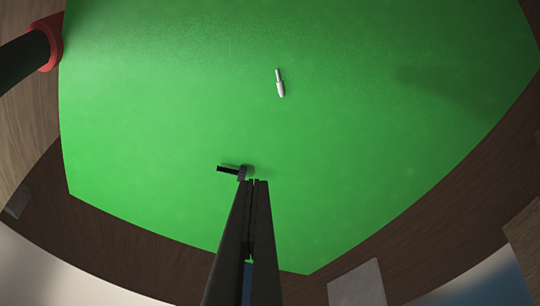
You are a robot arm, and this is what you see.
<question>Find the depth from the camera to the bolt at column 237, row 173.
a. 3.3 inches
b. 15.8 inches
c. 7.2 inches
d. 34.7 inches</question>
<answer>b</answer>
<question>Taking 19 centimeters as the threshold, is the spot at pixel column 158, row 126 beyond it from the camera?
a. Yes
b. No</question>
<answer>a</answer>
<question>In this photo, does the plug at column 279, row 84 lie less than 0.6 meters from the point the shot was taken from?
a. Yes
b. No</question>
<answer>a</answer>
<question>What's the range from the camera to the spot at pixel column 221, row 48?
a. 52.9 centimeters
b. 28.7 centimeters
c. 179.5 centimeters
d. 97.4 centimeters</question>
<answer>b</answer>
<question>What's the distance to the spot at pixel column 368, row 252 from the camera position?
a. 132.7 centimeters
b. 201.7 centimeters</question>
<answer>b</answer>
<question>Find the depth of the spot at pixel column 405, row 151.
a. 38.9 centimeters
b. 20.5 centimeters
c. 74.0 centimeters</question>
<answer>a</answer>
